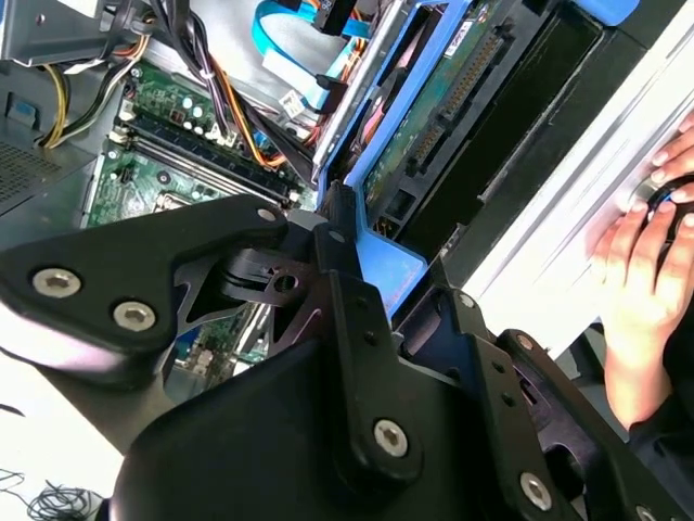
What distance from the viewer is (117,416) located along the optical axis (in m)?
0.062

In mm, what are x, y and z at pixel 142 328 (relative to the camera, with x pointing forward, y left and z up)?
(65, 31, -11)

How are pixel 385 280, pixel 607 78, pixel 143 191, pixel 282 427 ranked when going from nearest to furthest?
pixel 282 427
pixel 385 280
pixel 607 78
pixel 143 191

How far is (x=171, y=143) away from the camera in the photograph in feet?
1.116

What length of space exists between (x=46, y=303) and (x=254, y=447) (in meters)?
0.036

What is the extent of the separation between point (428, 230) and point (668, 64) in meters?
0.349

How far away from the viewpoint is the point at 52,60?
0.719ft

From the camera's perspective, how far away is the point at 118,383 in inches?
2.54

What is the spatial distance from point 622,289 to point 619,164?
0.381 feet

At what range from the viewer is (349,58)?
0.878 feet

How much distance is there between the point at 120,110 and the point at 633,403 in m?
0.642

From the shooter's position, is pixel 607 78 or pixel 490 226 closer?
pixel 607 78

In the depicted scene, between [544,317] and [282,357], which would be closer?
[282,357]

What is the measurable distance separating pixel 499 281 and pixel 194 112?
33.2 centimetres

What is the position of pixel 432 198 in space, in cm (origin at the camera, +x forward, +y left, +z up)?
(13.8, -2.8, 1.9)

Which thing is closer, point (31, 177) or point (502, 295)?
point (31, 177)

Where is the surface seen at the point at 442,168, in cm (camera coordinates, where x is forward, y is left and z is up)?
(13.4, -3.0, 2.8)

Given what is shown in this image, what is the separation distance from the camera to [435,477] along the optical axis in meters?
0.069

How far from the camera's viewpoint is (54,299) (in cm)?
6.2

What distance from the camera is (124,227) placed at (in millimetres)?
81

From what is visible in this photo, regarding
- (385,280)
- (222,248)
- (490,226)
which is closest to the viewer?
(222,248)

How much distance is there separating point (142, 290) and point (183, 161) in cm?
31.1

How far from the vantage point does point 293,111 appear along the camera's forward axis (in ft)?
1.009
